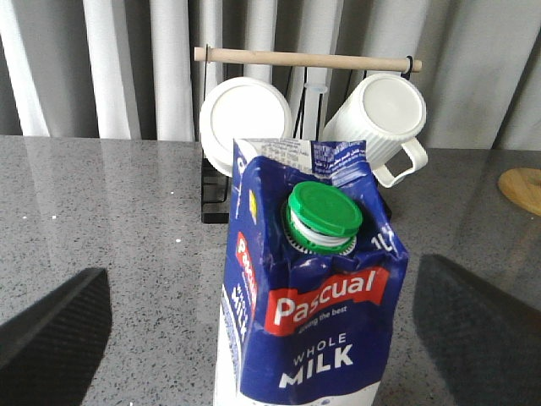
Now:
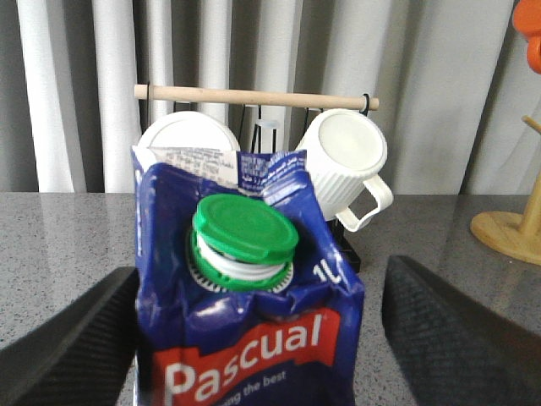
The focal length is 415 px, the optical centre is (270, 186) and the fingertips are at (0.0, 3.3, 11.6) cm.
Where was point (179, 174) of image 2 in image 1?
[273, 164]
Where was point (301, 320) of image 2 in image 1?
[360, 273]
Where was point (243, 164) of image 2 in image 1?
[315, 152]
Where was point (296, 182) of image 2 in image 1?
[359, 170]
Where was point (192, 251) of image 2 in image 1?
[288, 224]
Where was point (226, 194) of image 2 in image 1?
[308, 181]
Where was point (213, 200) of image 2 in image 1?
[302, 188]
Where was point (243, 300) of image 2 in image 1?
[325, 260]
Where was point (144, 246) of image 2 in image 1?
[258, 219]
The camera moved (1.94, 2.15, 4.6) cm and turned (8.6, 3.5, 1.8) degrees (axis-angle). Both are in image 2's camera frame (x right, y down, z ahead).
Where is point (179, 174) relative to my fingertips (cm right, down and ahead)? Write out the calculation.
Same point in image 1: (273, 164)
Lens distortion: small
Corrected for the turn = (273, 164) rotated by (-8.6, -3.5, -1.8) degrees = (248, 227)
Shift in x = 248 - 179 = 69 px
Pixels from centre = 248 - 270 = -22 px
Depth = (focal length * move right - pixels from centre * move ahead) / shift = (415 * 1.94 - (-22) * 4.6) / 69 = (805.1 - (-101.2)) / 69 = 906.3 / 69 = 13.1 cm
Right of the camera = (x - centre x) * depth / focal length = (179 - 270) * 13.1 / 415 = -2.9 cm
Down from the camera = (y - centre y) * depth / focal length = (174 - 186) * 13.1 / 415 = -0.4 cm
Offset = (right, down, depth) - fingertips = (-2.9, -0.4, 13.1) - (0.0, 3.3, 11.6) = (-2.9, -3.7, 1.5) cm
Between the fingers? no
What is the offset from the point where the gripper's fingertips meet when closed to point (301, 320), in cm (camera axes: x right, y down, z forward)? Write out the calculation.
Same point in image 1: (360, 273)
Lens distortion: small
Corrected for the turn = (360, 273) rotated by (-8.6, -3.5, -1.8) degrees = (341, 337)
Shift in x = 341 - 301 = 40 px
Pixels from centre = 341 - 270 = 71 px
Depth = (focal length * move right - pixels from centre * move ahead) / shift = (415 * 1.94 - 71 * 4.6) / 40 = (805.1 - 326.6) / 40 = 478.5 / 40 = 12.0 cm
Right of the camera = (x - centre x) * depth / focal length = (301 - 270) * 12.0 / 415 = 0.9 cm
Down from the camera = (y - centre y) * depth / focal length = (320 - 186) * 12.0 / 415 = 3.9 cm
Offset = (right, down, depth) - fingertips = (0.9, 3.9, 12.0) - (0.0, 3.3, 11.6) = (0.9, 0.6, 0.4) cm
Between the fingers? yes
